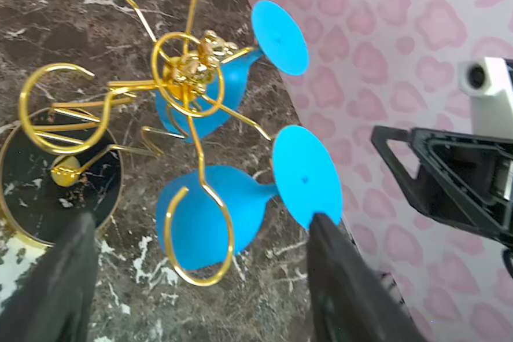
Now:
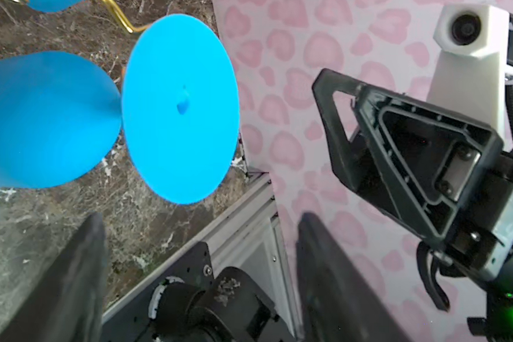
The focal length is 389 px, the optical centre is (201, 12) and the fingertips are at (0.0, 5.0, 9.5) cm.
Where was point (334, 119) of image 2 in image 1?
[395, 162]
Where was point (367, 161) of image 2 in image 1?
[432, 185]
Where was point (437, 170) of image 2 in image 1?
[488, 180]
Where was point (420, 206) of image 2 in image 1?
[481, 208]
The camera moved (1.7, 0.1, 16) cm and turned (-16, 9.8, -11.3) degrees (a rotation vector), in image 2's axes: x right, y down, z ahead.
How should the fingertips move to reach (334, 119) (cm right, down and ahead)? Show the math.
Match in image 1: (395, 162)
Lens distortion: small, but non-square pixels can throw off triangulation
Depth ≈ 23.3 cm
Right of the camera ≈ 8.0 cm
Down from the camera ≈ 6.0 cm
Offset = (right, down, depth) - fingertips = (8.0, 6.0, 23.3) - (0.0, 5.0, 9.5) = (8.0, 1.0, 13.8) cm
Between the fingers? no
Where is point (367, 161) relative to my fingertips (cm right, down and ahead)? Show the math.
Match in image 1: (432, 185)
Lens distortion: small, but non-square pixels can throw off triangulation
Depth ≈ 24.9 cm
Right of the camera ≈ 10.7 cm
Down from the camera ≈ 8.9 cm
Offset = (right, down, depth) - fingertips = (10.7, 8.9, 24.9) - (0.0, 5.0, 9.5) = (10.7, 3.9, 15.4) cm
Between the fingers? no
